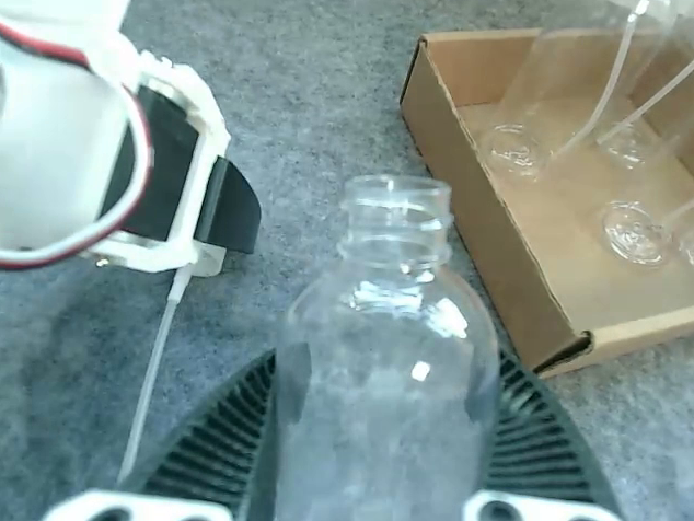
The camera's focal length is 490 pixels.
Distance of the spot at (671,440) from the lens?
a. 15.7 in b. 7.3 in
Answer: b
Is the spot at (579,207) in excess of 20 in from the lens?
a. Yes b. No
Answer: b
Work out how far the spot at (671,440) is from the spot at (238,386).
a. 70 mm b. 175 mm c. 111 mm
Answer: b
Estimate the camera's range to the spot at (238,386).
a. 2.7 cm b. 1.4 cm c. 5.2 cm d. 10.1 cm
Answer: d
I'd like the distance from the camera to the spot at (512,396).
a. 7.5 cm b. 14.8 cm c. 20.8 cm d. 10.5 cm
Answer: d
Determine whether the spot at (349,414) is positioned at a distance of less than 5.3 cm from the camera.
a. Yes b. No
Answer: b
